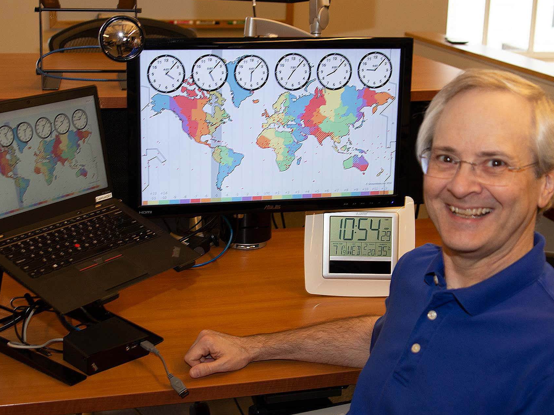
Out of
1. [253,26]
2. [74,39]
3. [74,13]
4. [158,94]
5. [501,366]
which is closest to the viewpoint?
[501,366]

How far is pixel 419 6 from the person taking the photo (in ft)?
18.4

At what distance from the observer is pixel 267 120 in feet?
4.34

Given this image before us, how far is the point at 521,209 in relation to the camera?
914mm

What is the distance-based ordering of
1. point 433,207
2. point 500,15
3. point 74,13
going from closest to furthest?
point 433,207 → point 74,13 → point 500,15

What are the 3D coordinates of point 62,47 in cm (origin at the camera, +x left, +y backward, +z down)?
(87, -261, -65)

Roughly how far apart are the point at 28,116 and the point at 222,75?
38 centimetres

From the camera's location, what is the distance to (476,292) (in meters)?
0.89

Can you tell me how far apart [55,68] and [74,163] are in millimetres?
589

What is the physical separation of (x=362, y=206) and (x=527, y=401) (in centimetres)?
65

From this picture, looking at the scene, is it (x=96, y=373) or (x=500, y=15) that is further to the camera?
(x=500, y=15)

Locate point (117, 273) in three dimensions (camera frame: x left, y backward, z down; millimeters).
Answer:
(308, -1245, 127)

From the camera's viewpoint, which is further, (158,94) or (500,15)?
(500,15)

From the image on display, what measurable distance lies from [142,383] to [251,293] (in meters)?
0.36

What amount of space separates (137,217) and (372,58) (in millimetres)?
595

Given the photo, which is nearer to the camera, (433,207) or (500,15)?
(433,207)

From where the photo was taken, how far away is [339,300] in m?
1.38

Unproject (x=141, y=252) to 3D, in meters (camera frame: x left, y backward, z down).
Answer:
(0.28, -1.31, 0.09)

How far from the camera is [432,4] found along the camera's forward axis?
5.62 meters

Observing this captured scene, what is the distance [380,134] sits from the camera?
4.47ft

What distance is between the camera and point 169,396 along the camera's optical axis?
41.7 inches

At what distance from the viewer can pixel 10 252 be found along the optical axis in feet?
3.96

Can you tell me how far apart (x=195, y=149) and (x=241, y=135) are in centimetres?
10
